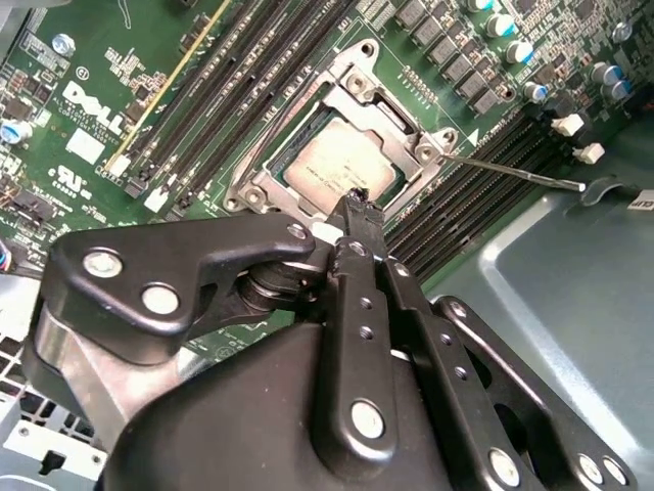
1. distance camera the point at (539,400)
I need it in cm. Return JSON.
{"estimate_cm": 9.4}
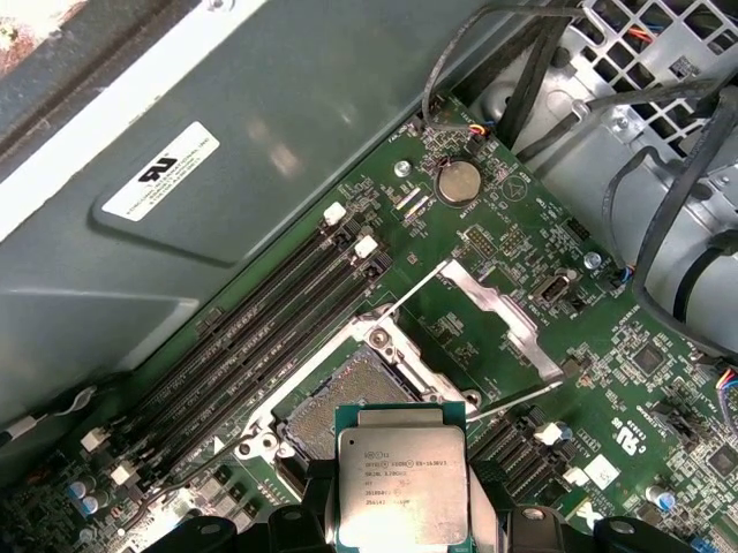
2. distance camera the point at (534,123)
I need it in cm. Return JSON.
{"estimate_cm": 23.8}
